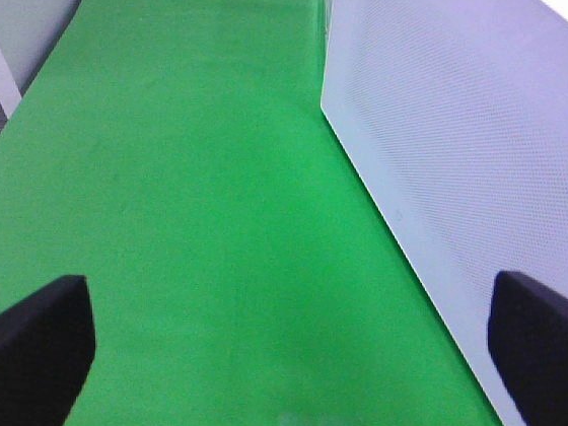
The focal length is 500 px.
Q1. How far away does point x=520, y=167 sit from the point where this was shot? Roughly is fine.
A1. Point x=520, y=167 sits about 27 cm away.

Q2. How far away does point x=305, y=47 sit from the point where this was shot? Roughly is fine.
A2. Point x=305, y=47 sits about 63 cm away.

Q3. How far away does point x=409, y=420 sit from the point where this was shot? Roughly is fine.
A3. Point x=409, y=420 sits about 36 cm away.

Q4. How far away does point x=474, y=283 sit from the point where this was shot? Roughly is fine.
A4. Point x=474, y=283 sits about 34 cm away.

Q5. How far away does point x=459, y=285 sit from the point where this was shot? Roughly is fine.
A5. Point x=459, y=285 sits about 36 cm away.

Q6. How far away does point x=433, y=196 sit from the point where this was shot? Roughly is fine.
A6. Point x=433, y=196 sits about 37 cm away.

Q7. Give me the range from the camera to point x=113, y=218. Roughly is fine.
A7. 46 cm.

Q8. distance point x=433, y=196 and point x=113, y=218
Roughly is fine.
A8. Around 28 cm, point to point.

